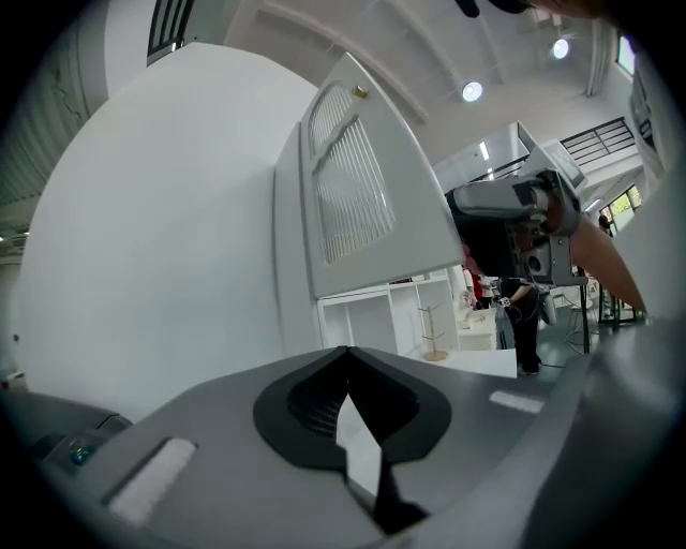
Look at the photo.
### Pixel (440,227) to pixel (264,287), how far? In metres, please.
Roughly 0.531 m.

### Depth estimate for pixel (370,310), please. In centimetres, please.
Looks like 59.1 cm.

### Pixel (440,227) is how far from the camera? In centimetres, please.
Estimated at 14.0 cm.

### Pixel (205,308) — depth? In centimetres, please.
Roughly 38.7 cm from the viewpoint.

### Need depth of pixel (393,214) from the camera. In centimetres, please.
Roughly 18.6 cm from the viewpoint.

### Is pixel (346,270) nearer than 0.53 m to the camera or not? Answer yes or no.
Yes.

